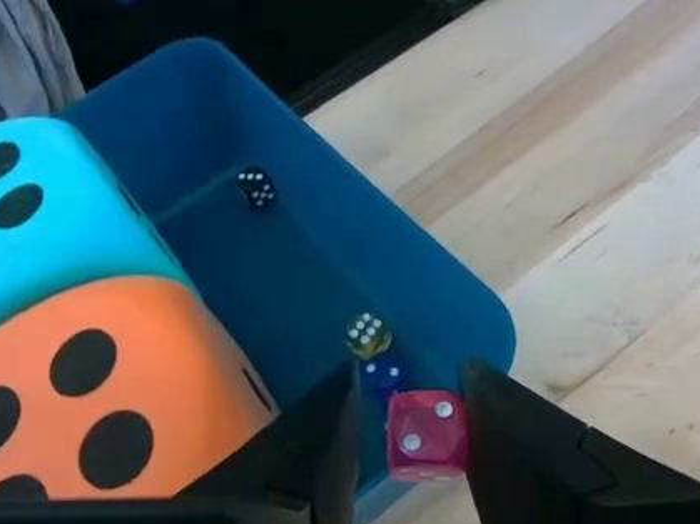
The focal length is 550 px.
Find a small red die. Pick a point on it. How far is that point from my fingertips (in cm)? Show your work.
Where the fingertips would meet: pixel (418, 390), depth: about 10.9 cm
Small red die: pixel (426, 411), depth: about 9.8 cm
Ahead = object depth - fingertip depth = 9.8 - 10.9 = -1.1 cm
Right of the fingertips: about 0.0 cm
Down from the fingertips: about 0.2 cm
Distance = sqrt(ahead^2 + right^2 + down^2) = sqrt((-1.1)^2 + 0.0^2 + 0.2^2) = 1.1 cm
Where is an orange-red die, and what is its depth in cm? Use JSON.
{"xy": [104, 398], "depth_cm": 12.5}
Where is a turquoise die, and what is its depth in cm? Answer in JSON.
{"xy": [7, 222], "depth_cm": 15.7}
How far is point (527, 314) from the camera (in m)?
0.207
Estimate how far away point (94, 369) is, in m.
0.128
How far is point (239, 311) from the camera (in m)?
0.228
